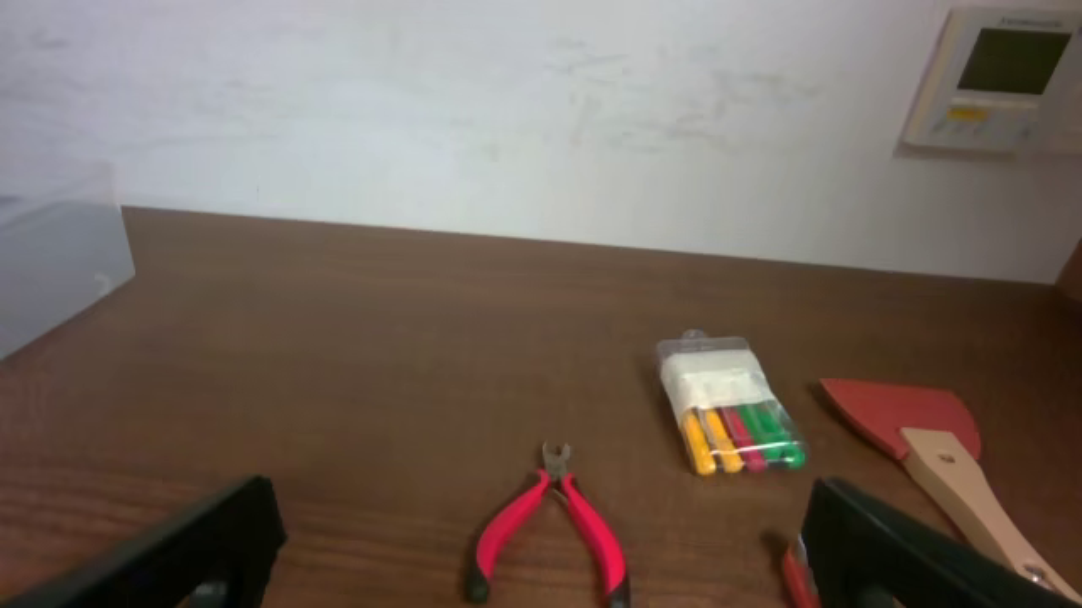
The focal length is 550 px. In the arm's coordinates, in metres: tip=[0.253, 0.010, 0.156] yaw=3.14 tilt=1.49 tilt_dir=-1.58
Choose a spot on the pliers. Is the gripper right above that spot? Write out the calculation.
Pliers: at (553, 478)
Going straight down, the gripper lands: below the image
Error right in the image ≈ 0.021 m
Error up in the image ≈ 0.155 m
Image right, in the arm's axes = (cos(yaw), sin(yaw)) = (cos(3.14), sin(3.14)) = (-1.000, 0.002)
Image up, in the arm's axes = (-sin(yaw), cos(yaw)) = (-0.002, -1.000)
Move = error right * image right + error up * image up = 0.021 * (-1.000, 0.002) + 0.155 * (-0.002, -1.000) = (-0.021, -0.155) m
Target = tip + move = (0.253, 0.010) + (-0.021, -0.155) = (0.232, -0.145) m
Distance to move = sqrt((-0.021)^2 + (-0.155)^2) = 0.156 m
Lined up (within 0.02 m)? 0.156 >= 0.02, so no
